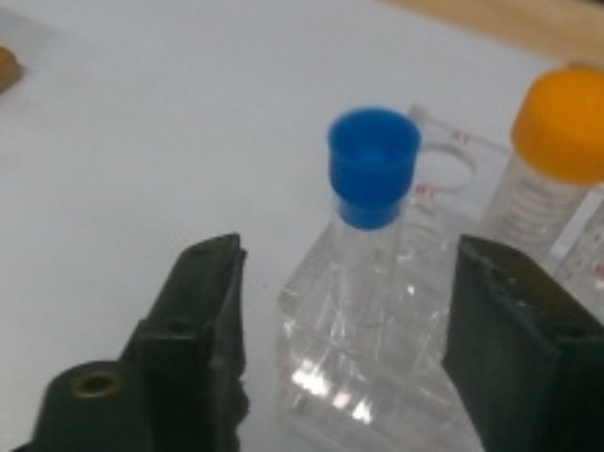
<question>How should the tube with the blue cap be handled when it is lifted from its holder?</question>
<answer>Grip gently and keep upright.</answer>
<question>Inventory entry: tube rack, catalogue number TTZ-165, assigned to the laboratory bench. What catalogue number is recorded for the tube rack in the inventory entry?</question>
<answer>TTZ-165</answer>
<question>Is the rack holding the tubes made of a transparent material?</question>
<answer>Yes, it is transparent.</answer>
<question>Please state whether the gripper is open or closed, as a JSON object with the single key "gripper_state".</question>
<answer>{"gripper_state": "open"}</answer>
<question>Give me the depth of the orange-capped tube at (x=577, y=122).</question>
<answer>about 10.6 cm</answer>
